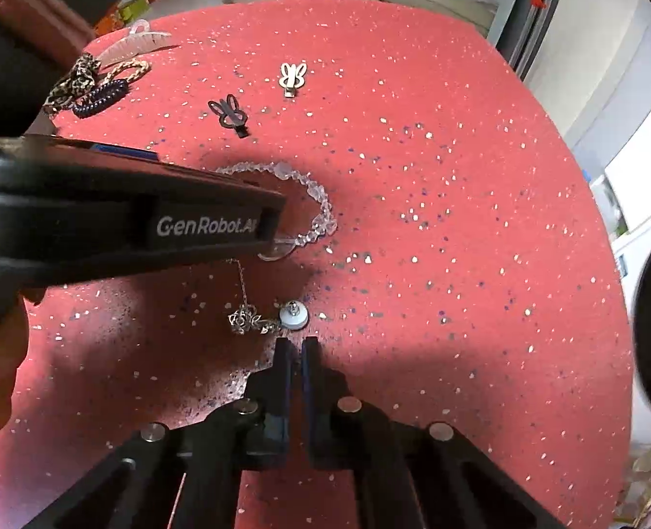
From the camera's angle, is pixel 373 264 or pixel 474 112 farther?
pixel 474 112

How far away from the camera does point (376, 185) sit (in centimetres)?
16.7

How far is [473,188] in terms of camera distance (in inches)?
6.83

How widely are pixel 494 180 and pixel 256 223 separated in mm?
172

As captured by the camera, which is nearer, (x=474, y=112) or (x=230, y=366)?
(x=230, y=366)

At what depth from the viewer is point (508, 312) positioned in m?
0.142

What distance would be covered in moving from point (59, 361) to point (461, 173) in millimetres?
272

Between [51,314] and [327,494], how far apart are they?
0.181 m

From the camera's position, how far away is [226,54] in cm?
22.8

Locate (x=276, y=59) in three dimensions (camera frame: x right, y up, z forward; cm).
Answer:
(-3.9, 18.7, 22.3)

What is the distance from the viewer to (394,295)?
14.1 cm

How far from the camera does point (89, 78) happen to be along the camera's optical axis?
0.659 ft

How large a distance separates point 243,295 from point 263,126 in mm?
116

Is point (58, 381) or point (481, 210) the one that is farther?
point (481, 210)

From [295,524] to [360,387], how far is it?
7.2 centimetres

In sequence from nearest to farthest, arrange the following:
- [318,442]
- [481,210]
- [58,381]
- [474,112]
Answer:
[318,442] < [58,381] < [481,210] < [474,112]

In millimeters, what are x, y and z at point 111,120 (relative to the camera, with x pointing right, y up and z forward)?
(-180, 127, 186)

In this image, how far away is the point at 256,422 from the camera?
7.4cm

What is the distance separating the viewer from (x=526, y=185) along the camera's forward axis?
0.594 ft

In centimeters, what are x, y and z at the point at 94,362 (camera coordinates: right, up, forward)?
(-11.8, -5.1, 11.4)

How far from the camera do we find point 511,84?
0.248 metres

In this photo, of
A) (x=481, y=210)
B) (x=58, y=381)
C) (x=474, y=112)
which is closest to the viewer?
(x=58, y=381)
